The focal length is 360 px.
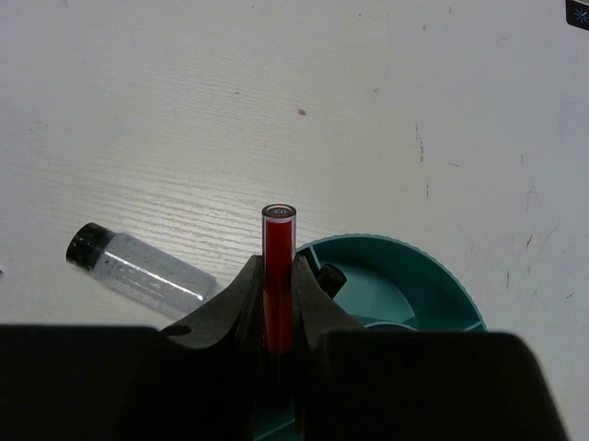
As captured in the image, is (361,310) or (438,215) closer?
(361,310)

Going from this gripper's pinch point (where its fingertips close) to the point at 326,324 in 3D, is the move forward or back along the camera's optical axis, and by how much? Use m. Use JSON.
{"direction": "back", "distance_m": 0.068}

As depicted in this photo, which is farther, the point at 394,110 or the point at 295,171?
the point at 394,110

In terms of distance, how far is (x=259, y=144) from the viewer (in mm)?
290

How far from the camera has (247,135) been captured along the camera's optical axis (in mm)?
290

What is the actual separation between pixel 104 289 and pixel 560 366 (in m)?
0.370

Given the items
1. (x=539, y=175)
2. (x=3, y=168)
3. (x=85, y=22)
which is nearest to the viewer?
(x=3, y=168)

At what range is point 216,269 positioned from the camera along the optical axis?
0.264 meters

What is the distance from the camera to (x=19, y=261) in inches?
9.45

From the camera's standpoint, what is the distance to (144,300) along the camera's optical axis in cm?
24.0

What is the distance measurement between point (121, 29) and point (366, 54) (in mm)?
209

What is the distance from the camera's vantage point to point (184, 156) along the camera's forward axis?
0.276 metres

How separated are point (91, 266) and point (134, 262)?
0.088ft

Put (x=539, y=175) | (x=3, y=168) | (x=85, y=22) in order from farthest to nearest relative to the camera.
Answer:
(x=539, y=175) > (x=85, y=22) > (x=3, y=168)

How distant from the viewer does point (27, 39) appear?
0.270 metres

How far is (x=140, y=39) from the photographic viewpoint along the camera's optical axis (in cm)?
28.8

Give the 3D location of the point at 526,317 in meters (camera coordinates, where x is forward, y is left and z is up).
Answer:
(0.307, -0.200, -0.079)

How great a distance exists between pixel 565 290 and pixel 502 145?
0.143 metres

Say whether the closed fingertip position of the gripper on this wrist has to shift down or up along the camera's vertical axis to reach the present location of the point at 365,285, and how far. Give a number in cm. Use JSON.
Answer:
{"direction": "down", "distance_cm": 2.6}

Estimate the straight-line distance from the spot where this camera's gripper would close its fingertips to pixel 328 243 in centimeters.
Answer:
5.0

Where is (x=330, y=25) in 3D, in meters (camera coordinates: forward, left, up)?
(0.327, -0.033, 0.184)

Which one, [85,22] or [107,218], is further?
[85,22]

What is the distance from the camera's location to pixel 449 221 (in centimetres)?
31.1

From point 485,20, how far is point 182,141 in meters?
0.330

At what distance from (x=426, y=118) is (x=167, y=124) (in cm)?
22.5

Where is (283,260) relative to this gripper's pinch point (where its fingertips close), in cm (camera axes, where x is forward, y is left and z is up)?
(-1.1, -0.2, 0.3)

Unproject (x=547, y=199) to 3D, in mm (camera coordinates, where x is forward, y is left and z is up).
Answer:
(336, -238, 25)
